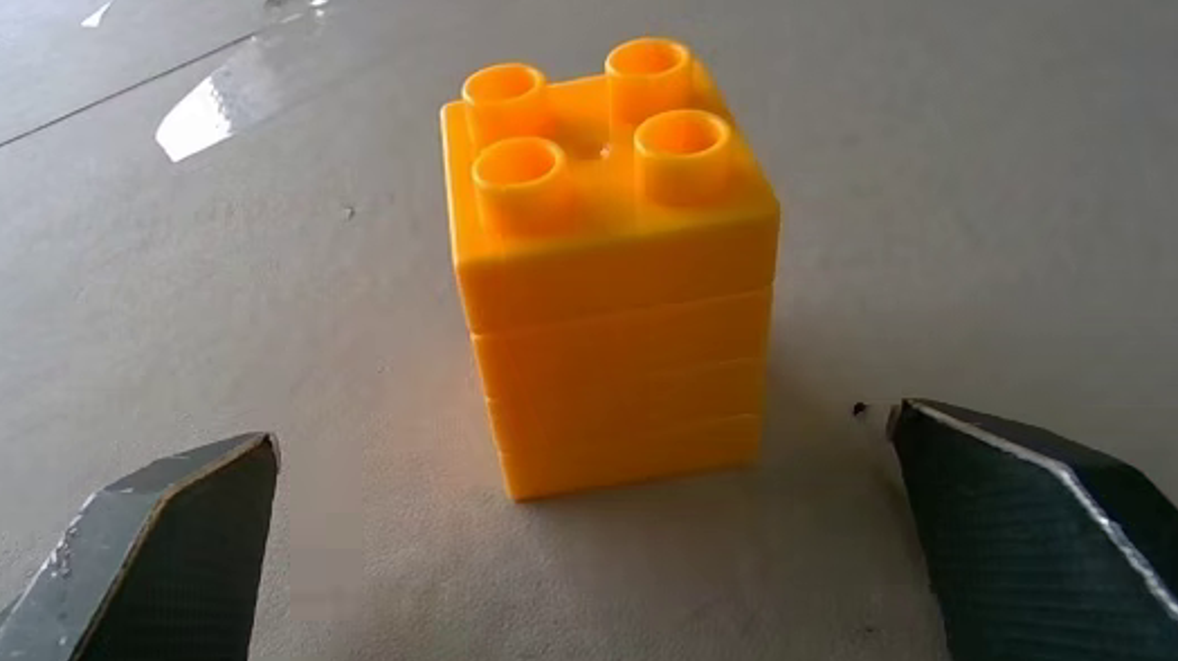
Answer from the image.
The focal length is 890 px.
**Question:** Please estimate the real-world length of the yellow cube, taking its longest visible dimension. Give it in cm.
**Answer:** 4.9 centimeters

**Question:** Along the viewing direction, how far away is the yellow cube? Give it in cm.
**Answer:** 8.8 centimeters

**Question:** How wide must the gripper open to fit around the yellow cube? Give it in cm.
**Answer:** 3.2 centimeters

